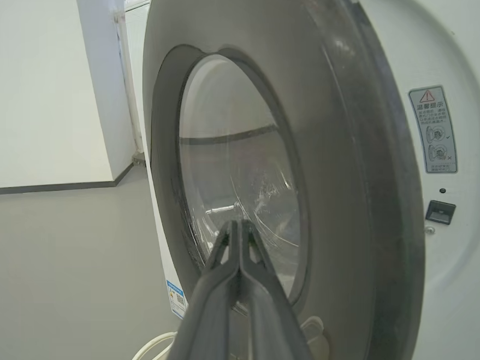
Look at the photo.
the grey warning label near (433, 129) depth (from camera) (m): 0.23
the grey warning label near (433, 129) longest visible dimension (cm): 8
